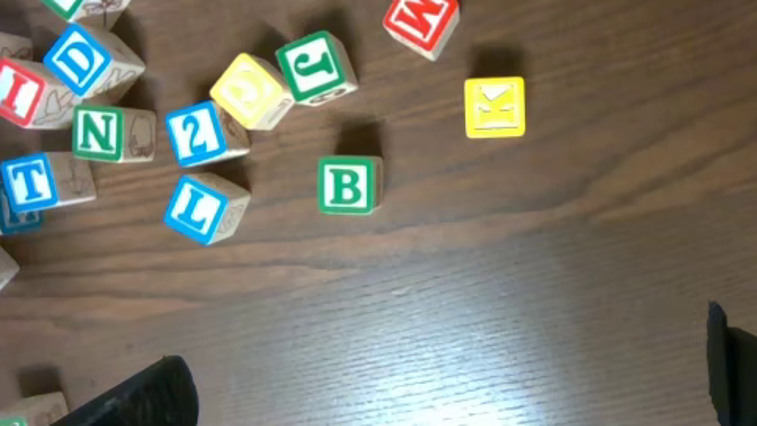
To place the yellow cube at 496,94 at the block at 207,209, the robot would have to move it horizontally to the left in the image.
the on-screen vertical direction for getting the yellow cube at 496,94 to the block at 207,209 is down
